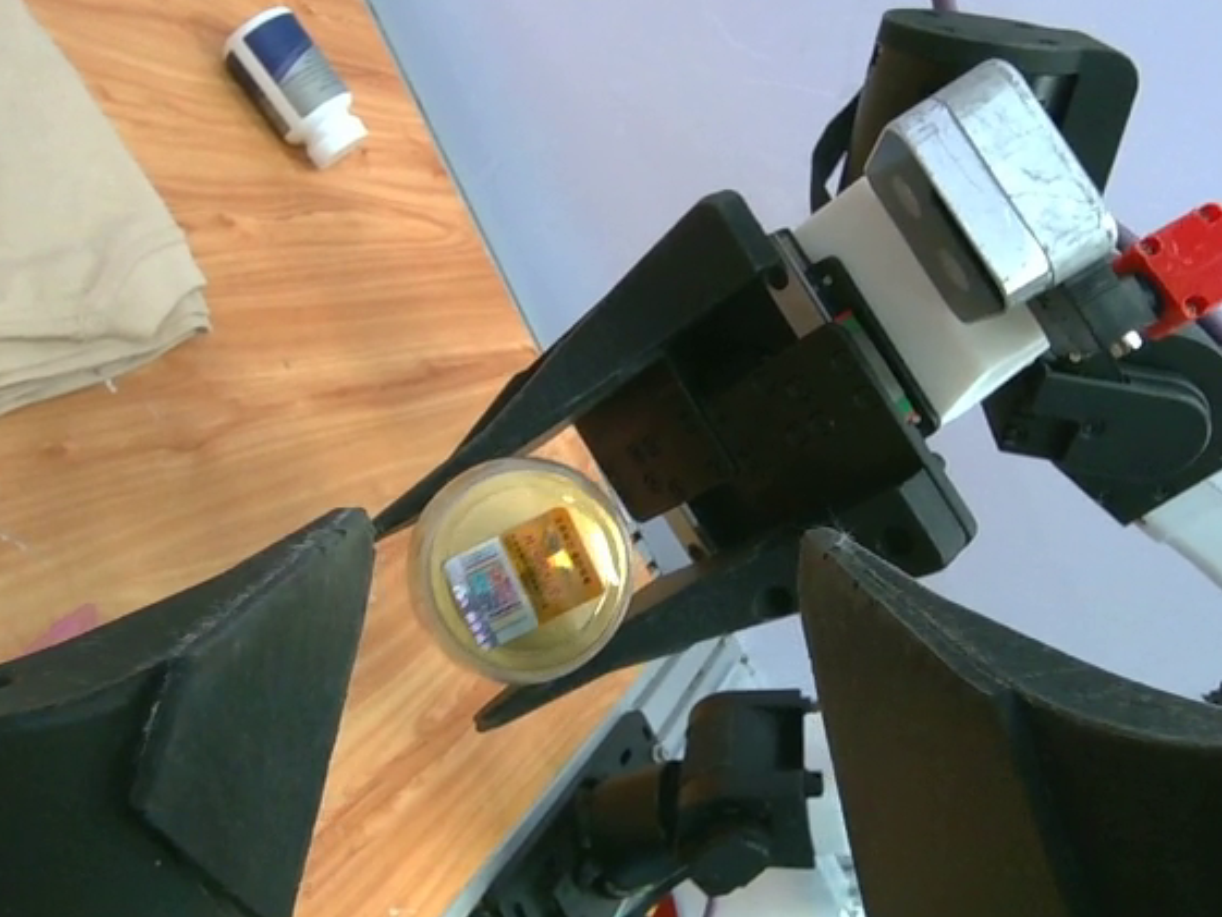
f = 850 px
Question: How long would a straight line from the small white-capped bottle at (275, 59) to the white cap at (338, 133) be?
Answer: 5.4 cm

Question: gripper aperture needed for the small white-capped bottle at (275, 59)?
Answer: 5.0 cm

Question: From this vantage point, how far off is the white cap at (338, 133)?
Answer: 53.3 cm

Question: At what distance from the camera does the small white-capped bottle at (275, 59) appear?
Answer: 50.7 cm

